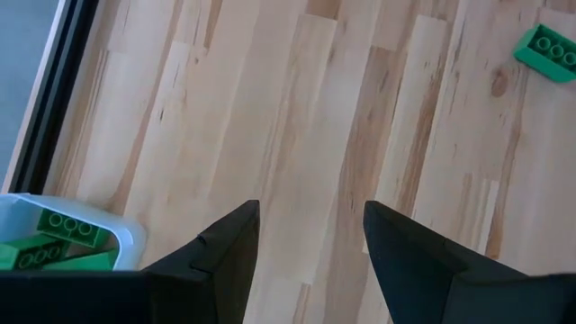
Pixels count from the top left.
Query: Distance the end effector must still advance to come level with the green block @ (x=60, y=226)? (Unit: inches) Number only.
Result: 6.6
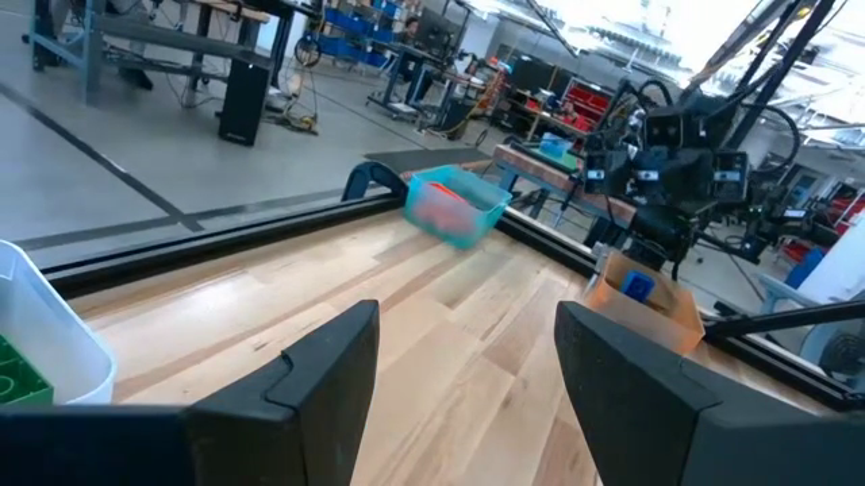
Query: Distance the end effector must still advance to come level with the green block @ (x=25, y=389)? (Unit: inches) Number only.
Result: 3.0
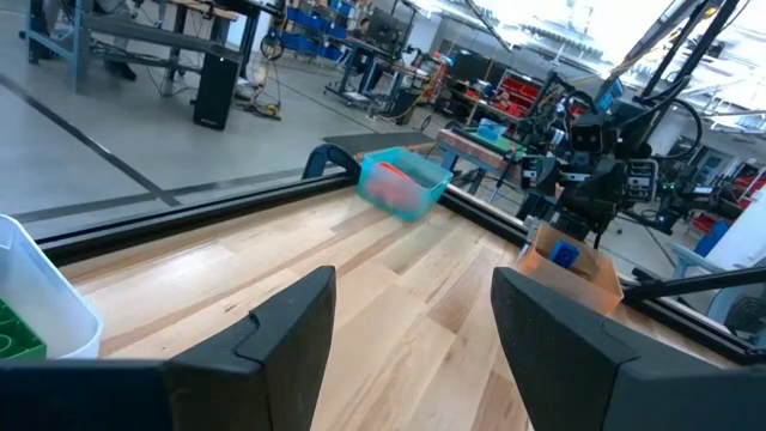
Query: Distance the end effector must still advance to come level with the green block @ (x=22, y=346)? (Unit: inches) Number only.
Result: 2.9
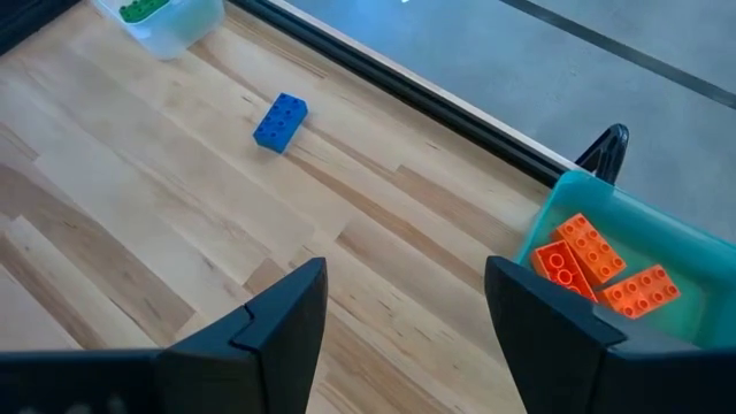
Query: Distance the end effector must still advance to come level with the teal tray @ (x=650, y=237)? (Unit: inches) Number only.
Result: 8.8
